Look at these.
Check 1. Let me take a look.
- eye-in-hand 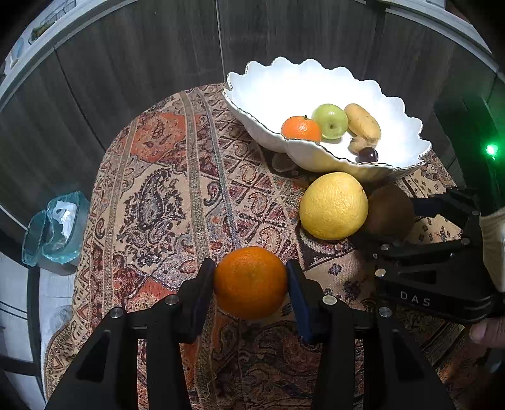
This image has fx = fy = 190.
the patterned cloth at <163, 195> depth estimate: 19.5 cm.
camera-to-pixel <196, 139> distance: 24.3 cm.
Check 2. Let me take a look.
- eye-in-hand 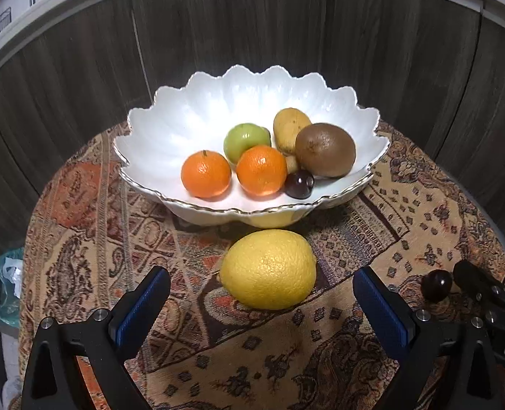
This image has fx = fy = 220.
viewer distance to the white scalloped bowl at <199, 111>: 29.1 cm.
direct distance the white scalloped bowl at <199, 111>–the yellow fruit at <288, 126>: 13.7 cm.
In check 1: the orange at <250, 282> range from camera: 9.8 cm.
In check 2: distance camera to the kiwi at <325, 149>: 17.8 cm.
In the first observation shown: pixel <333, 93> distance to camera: 27.7 cm.
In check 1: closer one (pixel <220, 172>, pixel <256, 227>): Pixel <256, 227>.
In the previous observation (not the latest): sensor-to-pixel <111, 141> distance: 43.4 cm.
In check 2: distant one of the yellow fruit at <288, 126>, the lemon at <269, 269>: The yellow fruit.
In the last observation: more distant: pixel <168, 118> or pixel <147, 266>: Pixel <168, 118>.
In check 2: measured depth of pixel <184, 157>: 25.2 cm.
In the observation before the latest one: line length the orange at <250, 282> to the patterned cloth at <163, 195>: 14.5 cm.
